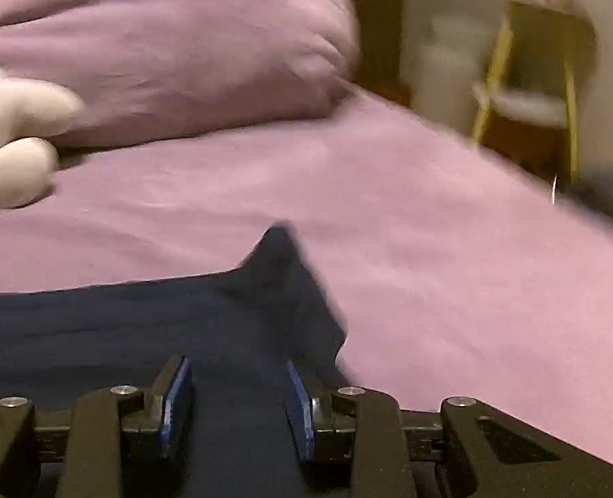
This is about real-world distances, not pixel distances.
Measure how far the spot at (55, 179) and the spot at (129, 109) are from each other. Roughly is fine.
4 inches

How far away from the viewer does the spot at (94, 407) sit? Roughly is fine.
3 inches

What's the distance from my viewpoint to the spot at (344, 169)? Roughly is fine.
17 inches

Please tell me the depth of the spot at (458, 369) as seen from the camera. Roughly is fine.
9 inches

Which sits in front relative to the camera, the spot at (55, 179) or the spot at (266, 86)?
The spot at (55, 179)

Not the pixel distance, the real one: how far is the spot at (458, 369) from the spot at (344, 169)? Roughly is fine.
9 inches

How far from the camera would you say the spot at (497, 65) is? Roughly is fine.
65 inches

